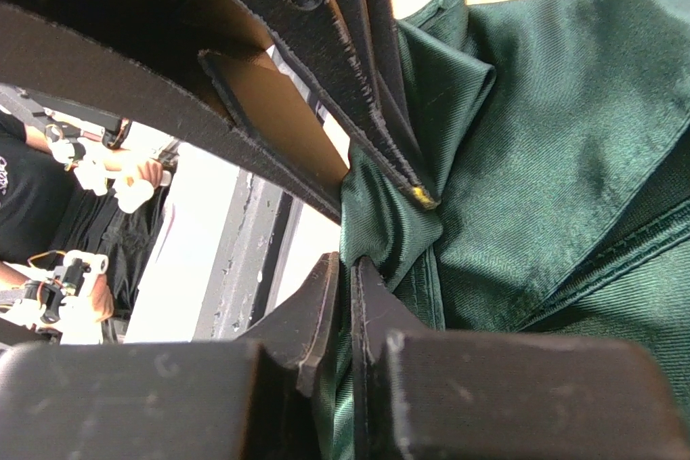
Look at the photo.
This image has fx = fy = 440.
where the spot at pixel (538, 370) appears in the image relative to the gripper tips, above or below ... below
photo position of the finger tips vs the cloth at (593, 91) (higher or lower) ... lower
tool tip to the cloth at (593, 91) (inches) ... 3.6
